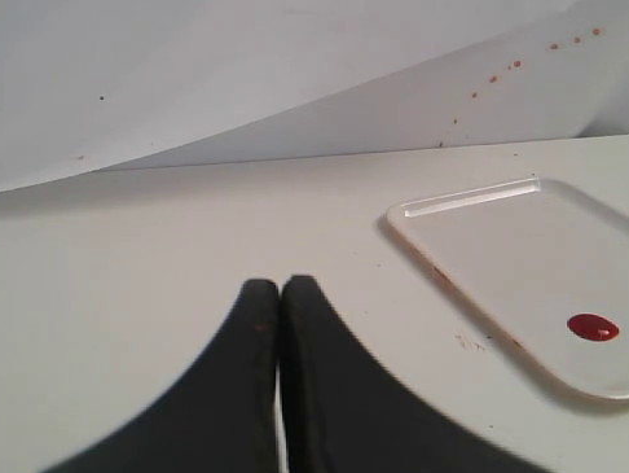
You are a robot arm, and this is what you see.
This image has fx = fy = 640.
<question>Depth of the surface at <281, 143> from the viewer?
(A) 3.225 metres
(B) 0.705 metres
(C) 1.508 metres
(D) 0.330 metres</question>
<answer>(B)</answer>
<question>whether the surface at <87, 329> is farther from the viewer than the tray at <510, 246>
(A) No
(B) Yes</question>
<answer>(A)</answer>
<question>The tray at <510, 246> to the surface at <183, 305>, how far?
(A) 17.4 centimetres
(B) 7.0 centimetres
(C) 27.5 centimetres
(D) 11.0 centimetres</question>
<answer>(C)</answer>
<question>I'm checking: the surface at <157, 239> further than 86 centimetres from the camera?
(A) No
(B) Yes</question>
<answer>(A)</answer>
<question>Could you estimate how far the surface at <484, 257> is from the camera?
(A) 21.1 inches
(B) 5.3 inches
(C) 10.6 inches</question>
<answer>(A)</answer>
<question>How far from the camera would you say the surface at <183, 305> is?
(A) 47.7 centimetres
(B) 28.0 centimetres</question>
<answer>(A)</answer>
